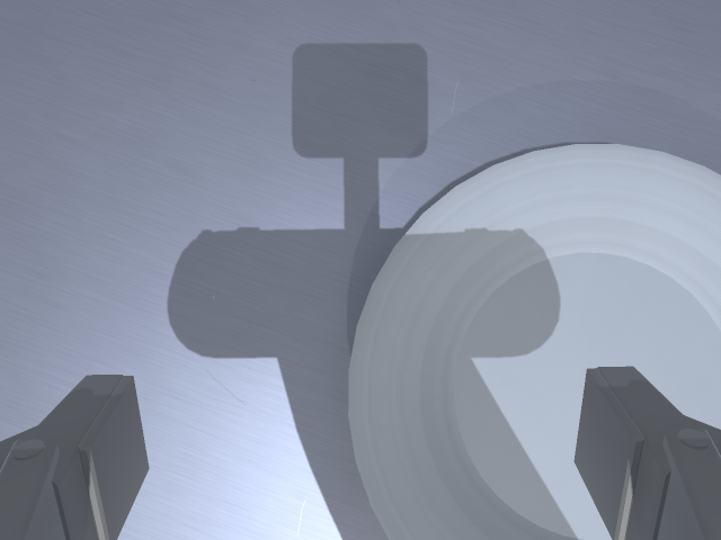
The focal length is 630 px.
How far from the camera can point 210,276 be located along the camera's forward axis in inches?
12.47

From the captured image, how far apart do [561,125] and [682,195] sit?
67 millimetres

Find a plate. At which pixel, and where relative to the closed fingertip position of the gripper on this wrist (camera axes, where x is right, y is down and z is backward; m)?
(527, 334), offset (0.081, 0.001, -0.180)

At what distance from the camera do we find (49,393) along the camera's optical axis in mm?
310

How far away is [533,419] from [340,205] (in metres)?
0.14

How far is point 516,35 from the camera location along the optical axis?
332mm

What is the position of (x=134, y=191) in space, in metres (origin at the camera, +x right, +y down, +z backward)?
(-0.115, -0.040, -0.323)

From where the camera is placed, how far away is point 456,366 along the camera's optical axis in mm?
306

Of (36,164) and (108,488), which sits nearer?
(108,488)

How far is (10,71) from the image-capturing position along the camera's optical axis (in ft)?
1.09

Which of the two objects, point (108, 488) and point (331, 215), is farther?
point (331, 215)

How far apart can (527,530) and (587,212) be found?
154 mm

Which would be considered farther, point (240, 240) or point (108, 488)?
point (240, 240)

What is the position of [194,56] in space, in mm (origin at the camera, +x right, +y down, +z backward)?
(-87, -112, -332)

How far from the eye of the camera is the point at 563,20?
0.33 metres

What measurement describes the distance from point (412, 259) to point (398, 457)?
0.09 metres

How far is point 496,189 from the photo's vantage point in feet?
1.00

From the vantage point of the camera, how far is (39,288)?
1.038 ft
